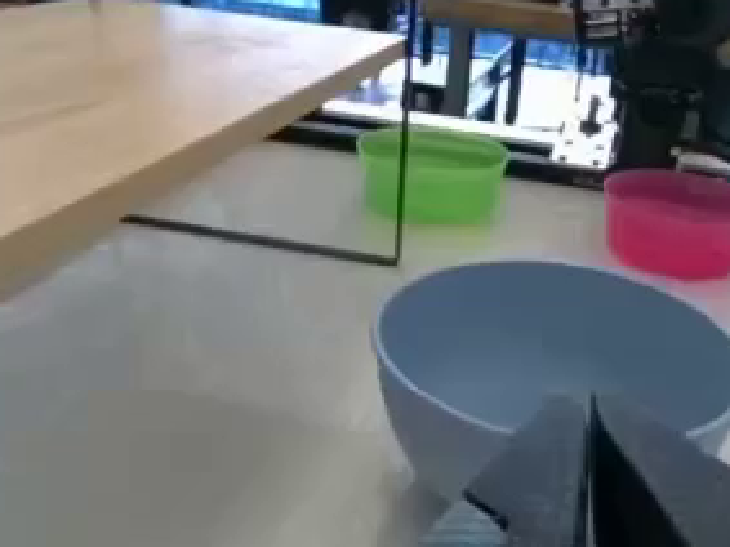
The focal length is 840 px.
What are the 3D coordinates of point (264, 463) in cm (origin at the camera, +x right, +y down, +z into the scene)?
(-4.2, 8.4, 37.9)

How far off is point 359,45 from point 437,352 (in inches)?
7.40

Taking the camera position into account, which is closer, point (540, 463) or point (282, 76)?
point (540, 463)

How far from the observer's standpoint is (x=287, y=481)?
0.368 m

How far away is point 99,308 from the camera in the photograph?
507mm

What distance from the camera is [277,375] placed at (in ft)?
1.458

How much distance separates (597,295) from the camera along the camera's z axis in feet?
1.278

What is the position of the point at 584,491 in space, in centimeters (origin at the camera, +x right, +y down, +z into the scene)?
(2.1, 2.0, 7.6)

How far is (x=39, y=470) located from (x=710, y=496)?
0.348m

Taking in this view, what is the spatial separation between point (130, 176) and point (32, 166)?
2.7 cm

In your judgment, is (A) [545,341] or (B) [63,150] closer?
(B) [63,150]

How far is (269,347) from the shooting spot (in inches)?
18.58

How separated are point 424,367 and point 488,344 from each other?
4.2 centimetres

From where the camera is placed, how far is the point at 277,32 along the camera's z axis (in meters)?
0.476

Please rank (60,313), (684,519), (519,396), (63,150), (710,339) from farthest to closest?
1. (60,313)
2. (519,396)
3. (710,339)
4. (63,150)
5. (684,519)

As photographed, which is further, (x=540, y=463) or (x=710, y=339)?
(x=710, y=339)

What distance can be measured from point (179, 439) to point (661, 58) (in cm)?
48.7

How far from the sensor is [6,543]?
334 mm

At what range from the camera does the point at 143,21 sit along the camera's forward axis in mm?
475

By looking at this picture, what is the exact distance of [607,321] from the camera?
0.386 metres

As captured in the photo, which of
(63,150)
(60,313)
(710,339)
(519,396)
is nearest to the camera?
(63,150)

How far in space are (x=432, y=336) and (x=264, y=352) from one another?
5.01 inches

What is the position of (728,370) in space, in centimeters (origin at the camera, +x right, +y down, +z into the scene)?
(14.7, 3.9, 31.9)
